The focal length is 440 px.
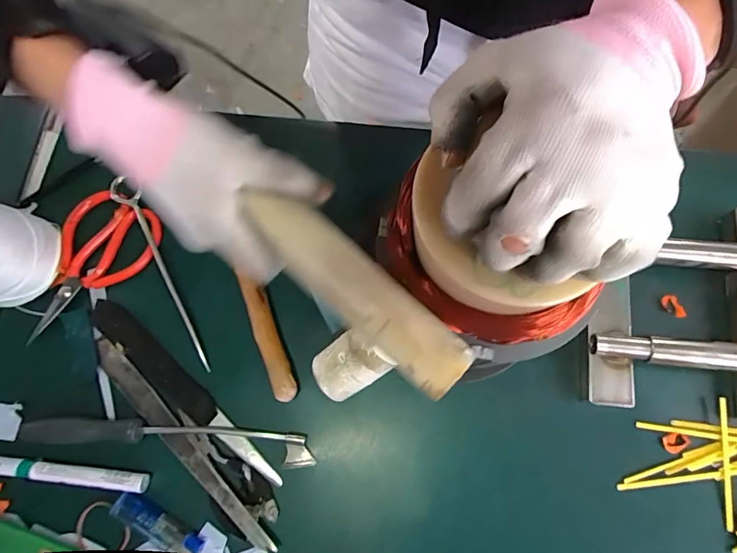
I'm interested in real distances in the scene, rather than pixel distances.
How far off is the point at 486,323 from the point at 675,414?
25.8 centimetres

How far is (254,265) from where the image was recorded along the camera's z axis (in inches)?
11.31

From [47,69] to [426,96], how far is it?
336mm

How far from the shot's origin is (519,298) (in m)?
0.212

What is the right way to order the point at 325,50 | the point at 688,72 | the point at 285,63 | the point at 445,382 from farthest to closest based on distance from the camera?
the point at 285,63, the point at 325,50, the point at 445,382, the point at 688,72

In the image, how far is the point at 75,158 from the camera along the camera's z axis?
0.488m

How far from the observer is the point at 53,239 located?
45.7 cm

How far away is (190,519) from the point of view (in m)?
0.393

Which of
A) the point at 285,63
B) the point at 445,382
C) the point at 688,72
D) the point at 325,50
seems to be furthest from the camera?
the point at 285,63

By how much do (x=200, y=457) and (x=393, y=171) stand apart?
32.1 centimetres

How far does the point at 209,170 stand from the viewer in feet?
0.847

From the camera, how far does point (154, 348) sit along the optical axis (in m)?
0.427

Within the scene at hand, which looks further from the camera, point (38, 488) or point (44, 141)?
point (44, 141)

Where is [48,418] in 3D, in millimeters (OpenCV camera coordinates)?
(-286, 128, 417)

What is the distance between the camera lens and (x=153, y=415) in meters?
0.410

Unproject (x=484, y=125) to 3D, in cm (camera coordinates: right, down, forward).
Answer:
(5.2, -6.7, 19.0)

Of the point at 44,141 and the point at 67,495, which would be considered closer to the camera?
the point at 67,495

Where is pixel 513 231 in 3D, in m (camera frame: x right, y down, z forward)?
(0.055, -0.017, 0.158)

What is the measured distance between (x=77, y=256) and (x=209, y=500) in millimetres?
267

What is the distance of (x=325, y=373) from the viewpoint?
0.369 metres

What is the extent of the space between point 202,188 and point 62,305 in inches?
10.87

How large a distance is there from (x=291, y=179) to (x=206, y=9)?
1.492m
